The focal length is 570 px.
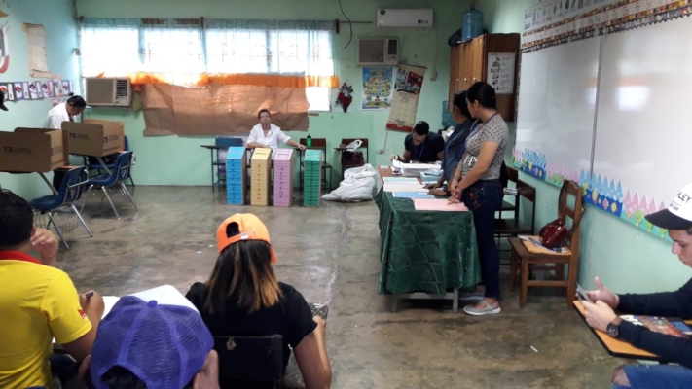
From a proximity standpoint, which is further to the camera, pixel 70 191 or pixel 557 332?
pixel 70 191

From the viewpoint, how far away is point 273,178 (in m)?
7.88

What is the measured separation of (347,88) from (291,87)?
84 cm

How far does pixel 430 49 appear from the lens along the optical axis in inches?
334

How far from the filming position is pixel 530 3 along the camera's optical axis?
5.41 m

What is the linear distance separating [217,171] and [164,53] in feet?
6.17

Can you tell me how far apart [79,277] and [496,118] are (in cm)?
346

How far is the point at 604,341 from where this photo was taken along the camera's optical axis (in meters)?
1.82

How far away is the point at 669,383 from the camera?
188 centimetres

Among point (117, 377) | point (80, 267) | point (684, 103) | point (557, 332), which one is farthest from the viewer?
point (80, 267)

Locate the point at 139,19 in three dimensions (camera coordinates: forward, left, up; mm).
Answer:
(8352, 2997, 2538)

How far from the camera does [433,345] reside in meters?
3.46

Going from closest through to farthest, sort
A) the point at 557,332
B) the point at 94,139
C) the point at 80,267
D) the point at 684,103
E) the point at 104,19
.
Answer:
1. the point at 684,103
2. the point at 557,332
3. the point at 80,267
4. the point at 94,139
5. the point at 104,19

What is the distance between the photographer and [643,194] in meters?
3.27

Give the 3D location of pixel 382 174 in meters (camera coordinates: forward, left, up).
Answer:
(5.28, -0.34, 0.18)

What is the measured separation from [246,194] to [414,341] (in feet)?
14.8

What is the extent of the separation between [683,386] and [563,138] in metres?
2.89

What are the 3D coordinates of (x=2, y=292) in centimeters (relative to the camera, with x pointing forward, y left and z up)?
(156, 93, -27)

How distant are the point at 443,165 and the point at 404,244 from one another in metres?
1.20

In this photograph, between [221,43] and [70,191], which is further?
[221,43]

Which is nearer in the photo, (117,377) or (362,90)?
(117,377)

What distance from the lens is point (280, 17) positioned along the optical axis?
839 cm

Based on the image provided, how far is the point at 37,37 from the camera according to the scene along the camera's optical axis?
7355 mm
